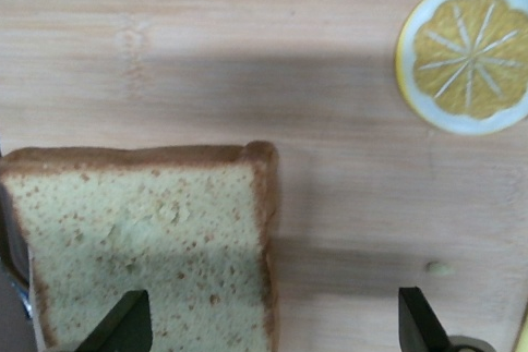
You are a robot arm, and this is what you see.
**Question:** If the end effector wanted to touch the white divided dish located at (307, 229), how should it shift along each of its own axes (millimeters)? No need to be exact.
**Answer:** Not found

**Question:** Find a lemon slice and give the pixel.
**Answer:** (477, 55)

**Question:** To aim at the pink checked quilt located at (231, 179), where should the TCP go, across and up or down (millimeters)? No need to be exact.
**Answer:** Not in the image

